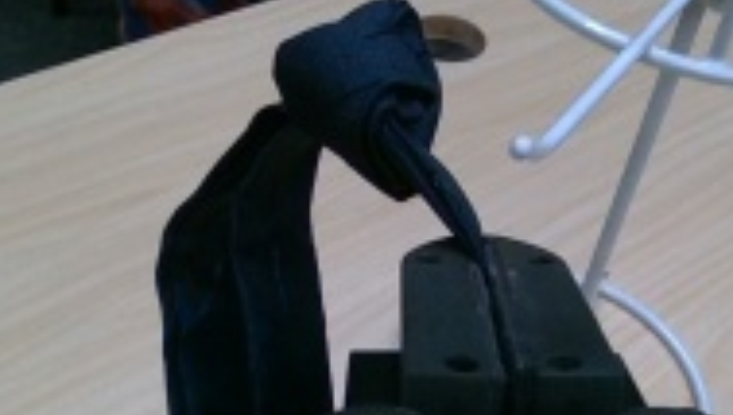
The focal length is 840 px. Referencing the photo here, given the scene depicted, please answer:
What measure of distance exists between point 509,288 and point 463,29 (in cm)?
45.0

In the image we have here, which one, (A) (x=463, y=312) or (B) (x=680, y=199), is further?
(B) (x=680, y=199)

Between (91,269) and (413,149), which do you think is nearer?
(413,149)

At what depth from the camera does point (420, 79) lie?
0.112 metres

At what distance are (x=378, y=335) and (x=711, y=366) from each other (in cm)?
15.0

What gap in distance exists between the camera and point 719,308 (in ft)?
1.268

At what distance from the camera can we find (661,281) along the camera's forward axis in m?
0.397

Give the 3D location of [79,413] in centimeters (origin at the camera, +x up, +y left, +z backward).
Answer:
(-8.1, 11.3, -33.1)

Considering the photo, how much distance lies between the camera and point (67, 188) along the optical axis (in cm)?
41.8

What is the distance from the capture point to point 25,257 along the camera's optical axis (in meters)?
0.386

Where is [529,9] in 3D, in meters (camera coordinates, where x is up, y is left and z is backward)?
(0.127, -0.106, -0.559)

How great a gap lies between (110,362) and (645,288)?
244 millimetres

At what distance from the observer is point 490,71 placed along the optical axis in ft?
1.668

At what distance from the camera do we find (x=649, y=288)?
393mm

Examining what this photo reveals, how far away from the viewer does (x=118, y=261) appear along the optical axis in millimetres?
387

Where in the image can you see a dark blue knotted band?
(362,87)

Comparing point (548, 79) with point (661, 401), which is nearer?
point (661, 401)

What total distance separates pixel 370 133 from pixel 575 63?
43.5 centimetres
